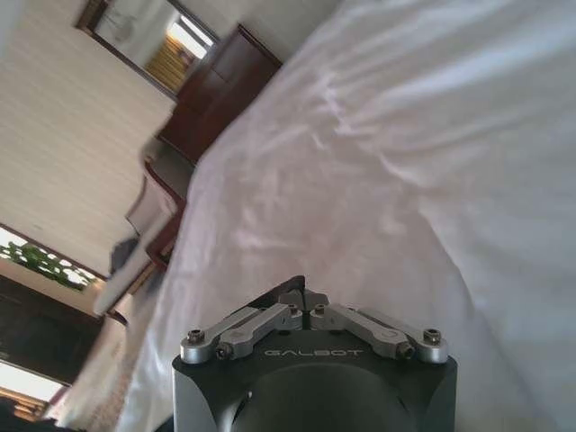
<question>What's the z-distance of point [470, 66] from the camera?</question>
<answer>42.8 cm</answer>
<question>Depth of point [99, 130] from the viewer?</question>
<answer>338.3 cm</answer>
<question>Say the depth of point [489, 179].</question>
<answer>31.7 cm</answer>
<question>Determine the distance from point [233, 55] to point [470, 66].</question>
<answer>262.9 cm</answer>
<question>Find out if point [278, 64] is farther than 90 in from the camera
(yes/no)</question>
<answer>Yes</answer>
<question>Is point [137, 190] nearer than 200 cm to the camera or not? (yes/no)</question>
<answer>No</answer>
